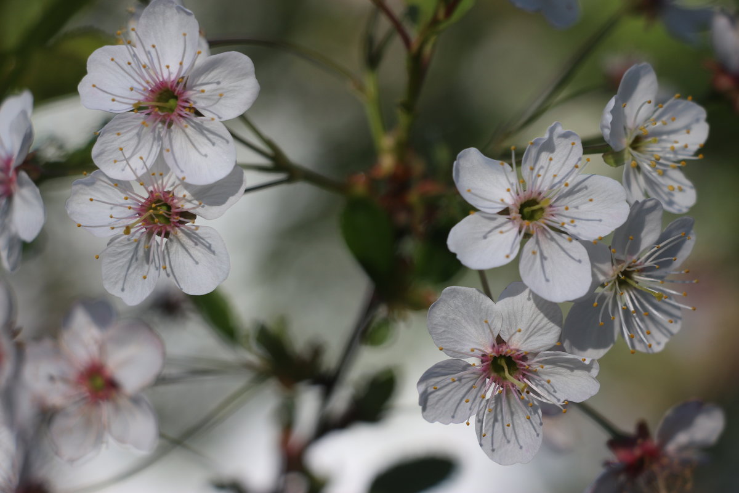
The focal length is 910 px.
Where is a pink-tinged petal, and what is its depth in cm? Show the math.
Location: (509, 429)
Edges: (499, 394), (518, 462)
Size in the image = sqrt((518 - 499)^2 + (462 - 394)^2) = 71 px
Physical size: about 1.1 cm
Depth = focal length * physical size / size in the image = 910 * 1.1 / 71 = 14.1 cm
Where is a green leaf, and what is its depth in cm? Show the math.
Location: (369, 238)
Edges: (355, 196), (387, 286)
Size in the image = sqrt((387 - 355)^2 + (286 - 196)^2) = 96 px
Physical size: about 1.6 cm
Depth = focal length * physical size / size in the image = 910 * 1.6 / 96 = 15.2 cm
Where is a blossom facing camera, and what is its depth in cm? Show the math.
Location: (536, 213)
Edges: (462, 196), (621, 223)
Size in the image = sqrt((621 - 462)^2 + (223 - 196)^2) = 161 px
Physical size: about 2.4 cm
Depth = focal length * physical size / size in the image = 910 * 2.4 / 161 = 13.6 cm
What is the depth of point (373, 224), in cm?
15.6
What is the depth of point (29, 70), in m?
0.17
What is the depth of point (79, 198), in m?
0.14
